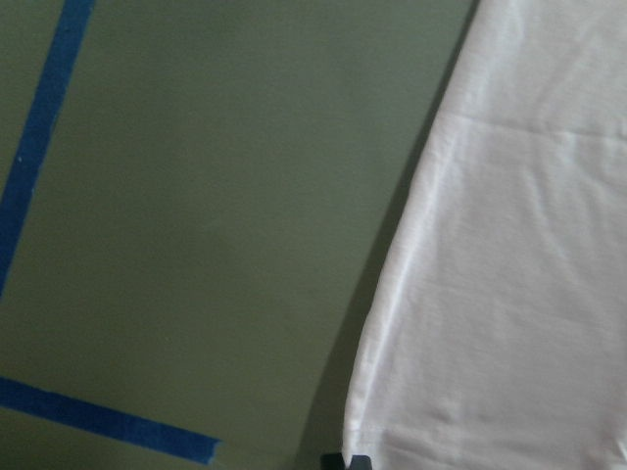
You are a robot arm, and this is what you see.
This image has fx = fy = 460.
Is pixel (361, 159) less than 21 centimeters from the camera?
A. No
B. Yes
B. Yes
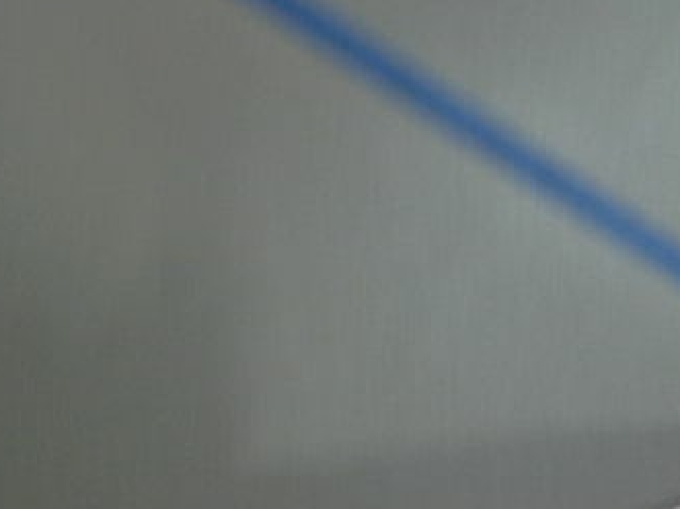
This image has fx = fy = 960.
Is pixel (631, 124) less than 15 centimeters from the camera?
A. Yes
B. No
B. No
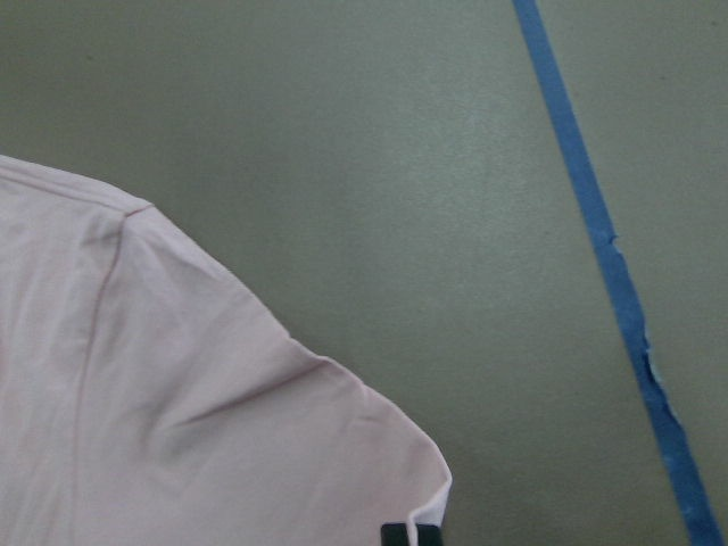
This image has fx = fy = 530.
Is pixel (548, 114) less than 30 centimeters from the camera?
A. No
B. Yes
B. Yes
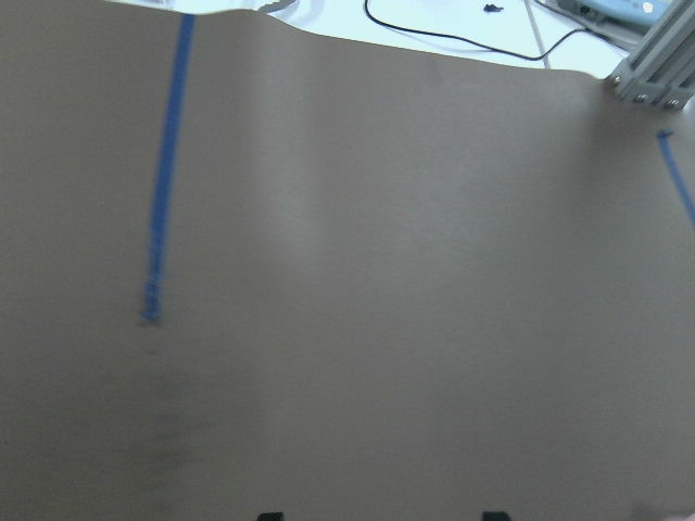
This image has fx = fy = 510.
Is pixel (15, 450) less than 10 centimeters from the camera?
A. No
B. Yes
A. No
